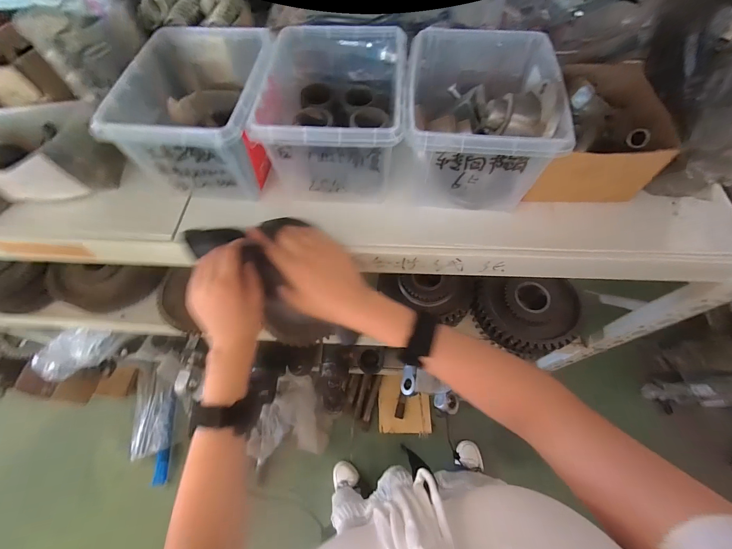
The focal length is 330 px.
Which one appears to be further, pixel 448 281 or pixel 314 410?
pixel 314 410

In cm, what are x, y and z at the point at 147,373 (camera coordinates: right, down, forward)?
(-88.0, 40.0, 132.0)

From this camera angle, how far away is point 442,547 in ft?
0.646

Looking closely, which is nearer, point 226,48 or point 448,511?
point 448,511

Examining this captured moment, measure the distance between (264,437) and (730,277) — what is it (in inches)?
51.41

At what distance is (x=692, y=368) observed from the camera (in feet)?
3.876

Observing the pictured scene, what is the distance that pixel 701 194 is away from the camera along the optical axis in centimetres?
37.8

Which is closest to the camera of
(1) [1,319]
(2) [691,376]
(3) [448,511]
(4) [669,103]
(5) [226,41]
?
(3) [448,511]

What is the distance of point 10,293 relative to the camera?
27.91 inches

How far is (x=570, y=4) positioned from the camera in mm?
465

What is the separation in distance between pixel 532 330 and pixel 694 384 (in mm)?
988

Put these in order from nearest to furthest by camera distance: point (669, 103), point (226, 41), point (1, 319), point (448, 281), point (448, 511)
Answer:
point (448, 511) < point (669, 103) < point (226, 41) < point (448, 281) < point (1, 319)

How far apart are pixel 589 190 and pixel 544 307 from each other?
32.0 cm

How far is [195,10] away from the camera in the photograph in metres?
0.436

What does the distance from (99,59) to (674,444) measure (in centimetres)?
186.4

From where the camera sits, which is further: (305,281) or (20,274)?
(20,274)

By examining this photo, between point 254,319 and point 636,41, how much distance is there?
597 mm

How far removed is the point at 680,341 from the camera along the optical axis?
1.208 metres

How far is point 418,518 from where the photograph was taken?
22.8 centimetres

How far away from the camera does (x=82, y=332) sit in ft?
3.088

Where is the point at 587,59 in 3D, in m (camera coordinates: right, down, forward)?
(0.305, -0.296, 0.450)

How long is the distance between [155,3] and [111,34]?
8.3 cm

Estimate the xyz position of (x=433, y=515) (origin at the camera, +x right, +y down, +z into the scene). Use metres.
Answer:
(0.047, 0.167, 0.227)
